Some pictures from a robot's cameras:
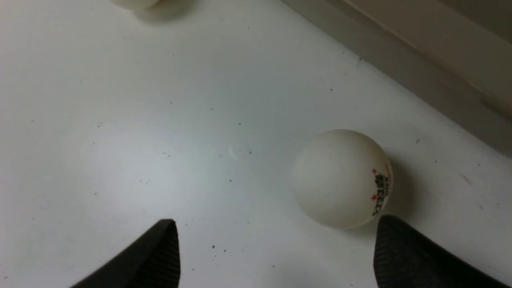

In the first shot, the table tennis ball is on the right.
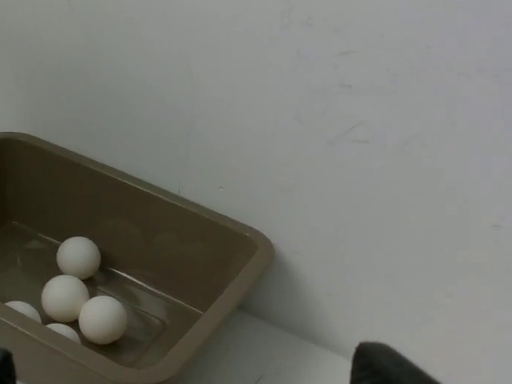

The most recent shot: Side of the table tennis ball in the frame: left.
